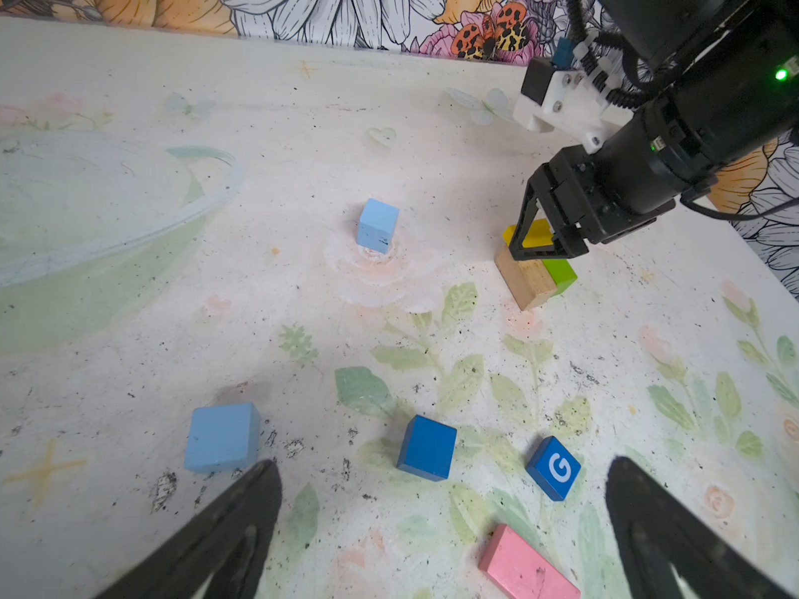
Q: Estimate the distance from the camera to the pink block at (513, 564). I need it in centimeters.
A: About 21 centimeters
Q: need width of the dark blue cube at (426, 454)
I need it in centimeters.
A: About 3 centimeters
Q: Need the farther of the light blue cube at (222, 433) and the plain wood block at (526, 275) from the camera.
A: The plain wood block
